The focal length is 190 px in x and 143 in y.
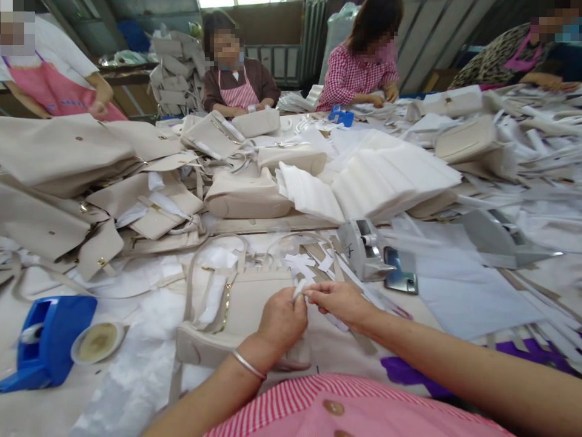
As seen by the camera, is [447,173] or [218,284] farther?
[447,173]

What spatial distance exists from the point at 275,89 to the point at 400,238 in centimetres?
141.6

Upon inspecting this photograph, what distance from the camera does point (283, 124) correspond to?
1.21 metres

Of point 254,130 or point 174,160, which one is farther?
point 254,130

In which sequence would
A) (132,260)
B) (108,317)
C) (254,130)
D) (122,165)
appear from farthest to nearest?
(254,130) > (132,260) > (122,165) > (108,317)

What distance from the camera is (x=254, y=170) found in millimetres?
846

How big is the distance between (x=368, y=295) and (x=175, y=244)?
55.1cm

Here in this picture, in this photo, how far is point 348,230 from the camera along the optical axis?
0.58 m

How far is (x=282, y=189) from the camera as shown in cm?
57.6

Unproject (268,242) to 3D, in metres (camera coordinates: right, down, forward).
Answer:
(-0.072, 0.100, 0.590)

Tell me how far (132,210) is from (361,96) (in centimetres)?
149.5

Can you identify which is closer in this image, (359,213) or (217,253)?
(217,253)

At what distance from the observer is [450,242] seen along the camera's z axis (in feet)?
2.12

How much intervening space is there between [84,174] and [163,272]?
16.17 inches

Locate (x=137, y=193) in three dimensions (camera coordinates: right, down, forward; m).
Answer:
(-0.479, -0.103, 0.530)

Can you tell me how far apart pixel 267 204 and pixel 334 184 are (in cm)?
30.7

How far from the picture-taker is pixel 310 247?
0.59m

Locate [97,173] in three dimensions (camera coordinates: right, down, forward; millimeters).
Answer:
(-527, -162, 445)

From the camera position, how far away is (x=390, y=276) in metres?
0.54

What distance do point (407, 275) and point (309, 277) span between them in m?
0.27

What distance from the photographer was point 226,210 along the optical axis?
0.58 metres

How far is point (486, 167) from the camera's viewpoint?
0.73m

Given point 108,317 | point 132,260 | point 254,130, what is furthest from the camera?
point 254,130
